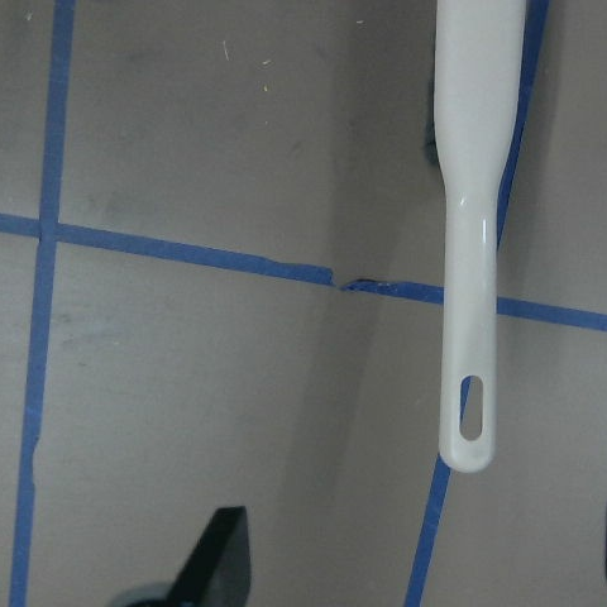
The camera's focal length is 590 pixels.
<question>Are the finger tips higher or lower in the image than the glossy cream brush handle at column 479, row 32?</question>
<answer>lower</answer>
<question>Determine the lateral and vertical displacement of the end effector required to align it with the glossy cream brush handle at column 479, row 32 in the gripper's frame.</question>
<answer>right 30 millimeters and up 164 millimeters</answer>
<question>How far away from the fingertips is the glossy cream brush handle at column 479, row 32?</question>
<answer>199 millimeters</answer>
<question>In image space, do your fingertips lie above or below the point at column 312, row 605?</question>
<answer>above</answer>
